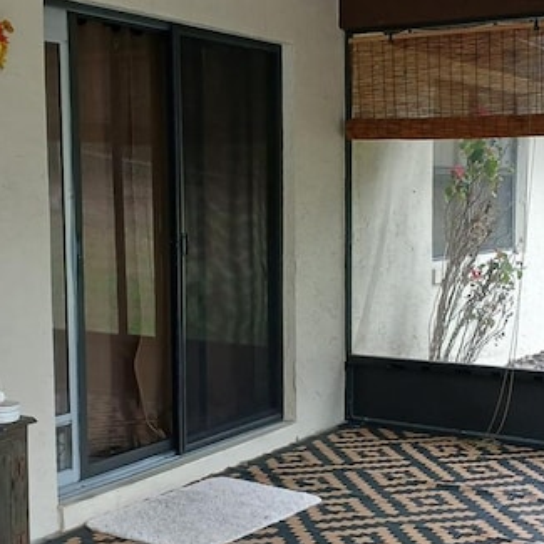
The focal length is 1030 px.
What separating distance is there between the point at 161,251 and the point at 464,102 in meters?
1.79

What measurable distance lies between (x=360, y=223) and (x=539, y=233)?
1.02 meters

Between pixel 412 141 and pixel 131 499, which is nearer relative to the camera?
pixel 131 499

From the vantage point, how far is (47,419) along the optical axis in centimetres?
392

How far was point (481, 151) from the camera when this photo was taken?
5301 mm

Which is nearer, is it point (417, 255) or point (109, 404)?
point (109, 404)

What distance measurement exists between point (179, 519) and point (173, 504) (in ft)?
0.62

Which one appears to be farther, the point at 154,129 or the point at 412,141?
the point at 412,141

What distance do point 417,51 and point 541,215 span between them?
1.08 m

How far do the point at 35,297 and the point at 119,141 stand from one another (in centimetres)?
86

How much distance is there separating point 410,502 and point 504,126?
1.98m

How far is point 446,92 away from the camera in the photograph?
5.29 meters

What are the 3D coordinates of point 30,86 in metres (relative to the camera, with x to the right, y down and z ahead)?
(-0.87, -0.67, 3.79)

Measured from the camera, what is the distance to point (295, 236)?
5279 mm

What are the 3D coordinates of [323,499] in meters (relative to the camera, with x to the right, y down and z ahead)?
(0.22, 0.98, 4.36)

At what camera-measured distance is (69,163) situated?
4126mm

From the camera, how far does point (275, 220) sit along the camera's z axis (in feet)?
17.4

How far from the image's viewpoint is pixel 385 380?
5627mm

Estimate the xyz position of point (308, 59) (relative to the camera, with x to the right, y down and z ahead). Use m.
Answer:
(0.19, -1.09, 5.32)

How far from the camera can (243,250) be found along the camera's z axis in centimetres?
512

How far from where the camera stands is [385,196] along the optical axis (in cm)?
564
